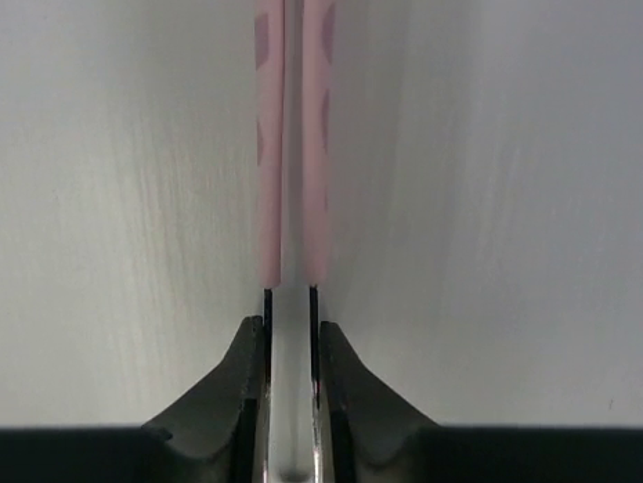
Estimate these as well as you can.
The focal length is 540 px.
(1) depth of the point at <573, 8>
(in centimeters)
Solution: 12.4 centimeters.
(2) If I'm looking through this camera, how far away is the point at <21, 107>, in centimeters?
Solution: 13.4 centimeters.
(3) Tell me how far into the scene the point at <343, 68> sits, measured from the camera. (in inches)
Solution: 5.1 inches.
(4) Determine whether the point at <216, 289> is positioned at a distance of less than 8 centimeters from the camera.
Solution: No.
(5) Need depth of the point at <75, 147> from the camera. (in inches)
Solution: 5.4 inches.
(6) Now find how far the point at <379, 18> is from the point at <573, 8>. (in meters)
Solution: 0.043 meters.
